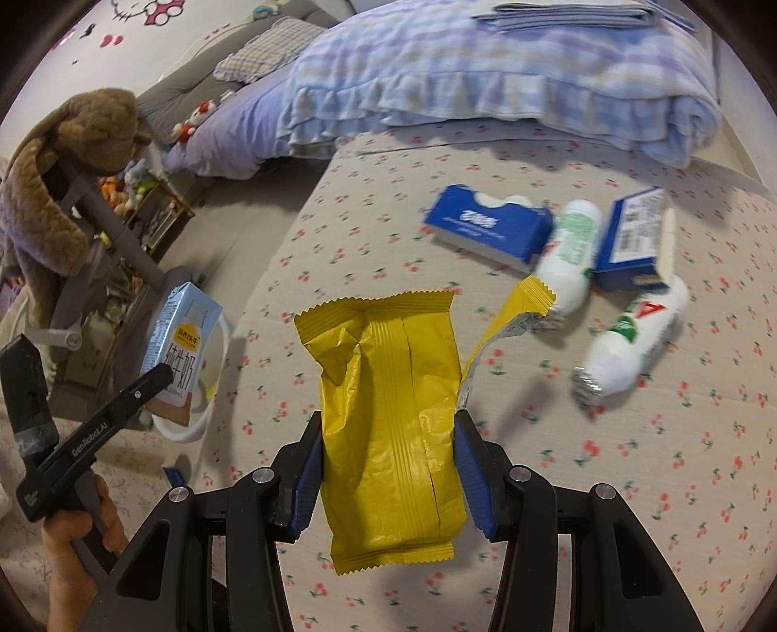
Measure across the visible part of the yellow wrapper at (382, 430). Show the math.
True size ≈ 4.8 cm
Edge pixels: (323, 438), (453, 421)
Size in pixels = sqrt((453 - 323)^2 + (438 - 421)^2) = 131 px
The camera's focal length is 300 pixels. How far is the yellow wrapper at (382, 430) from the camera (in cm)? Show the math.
Distance from the camera = focal length * true size / size in pixels = 300 * 4.8 / 131 = 11.0 cm
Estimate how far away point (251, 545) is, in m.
0.049
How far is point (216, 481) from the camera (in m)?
0.232
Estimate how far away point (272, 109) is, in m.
0.519
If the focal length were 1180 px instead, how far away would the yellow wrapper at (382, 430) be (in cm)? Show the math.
Distance from the camera = focal length * true size / size in pixels = 1180 * 4.8 / 131 = 43.2 cm
